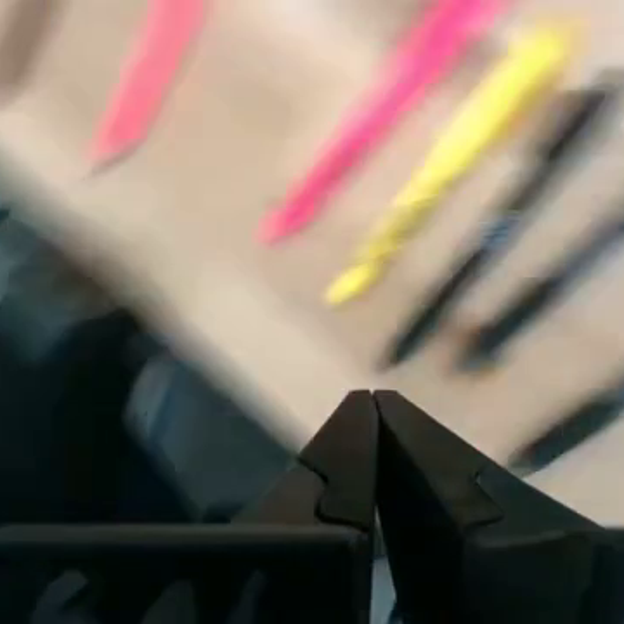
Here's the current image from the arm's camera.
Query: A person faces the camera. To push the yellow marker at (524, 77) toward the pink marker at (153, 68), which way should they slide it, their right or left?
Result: right
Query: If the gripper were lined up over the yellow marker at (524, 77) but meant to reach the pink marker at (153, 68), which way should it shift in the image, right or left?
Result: left
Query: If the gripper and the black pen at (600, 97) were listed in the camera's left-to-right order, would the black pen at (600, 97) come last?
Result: yes
